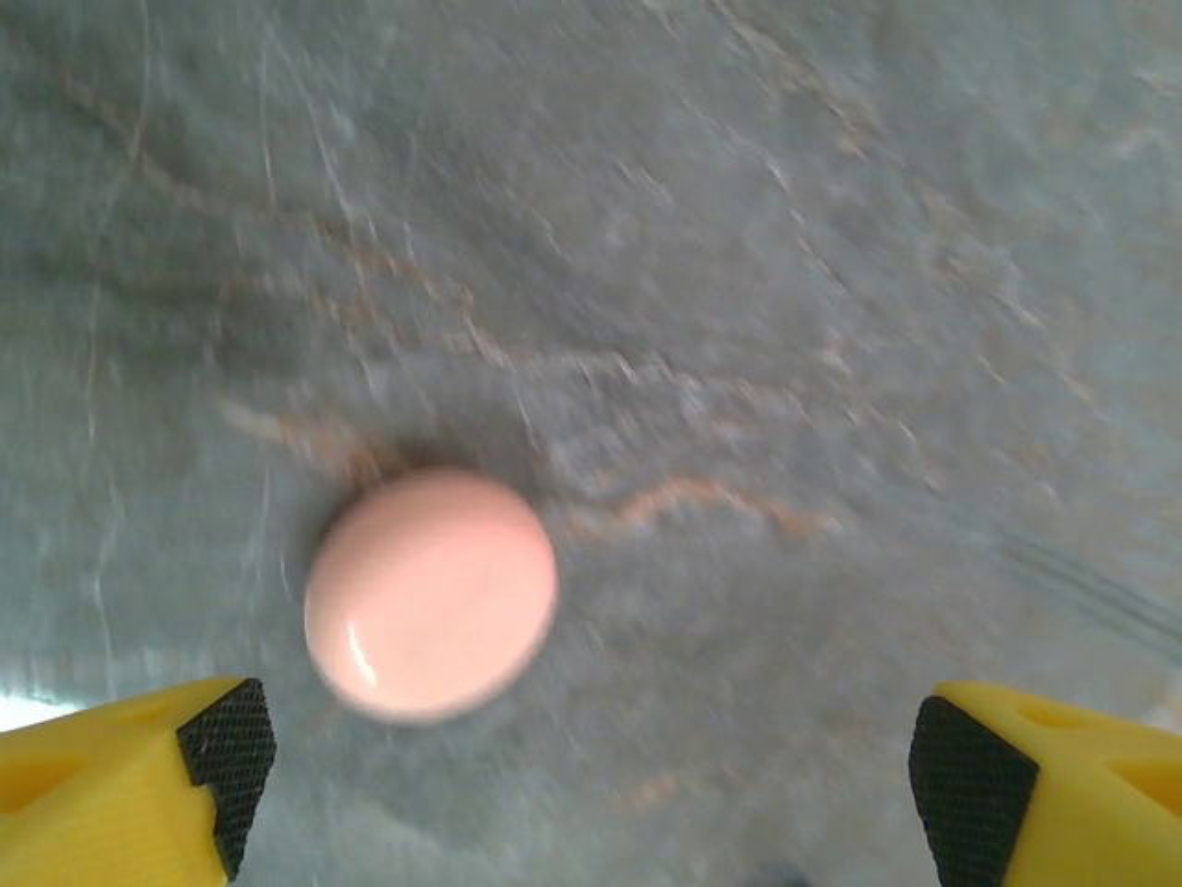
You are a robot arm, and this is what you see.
The closed pink case appears at a camera distance of 13.1 centimetres.
To fit around the closed pink case, the fingers should spread 4.9 centimetres.
The table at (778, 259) is at a depth of 17.1 centimetres.
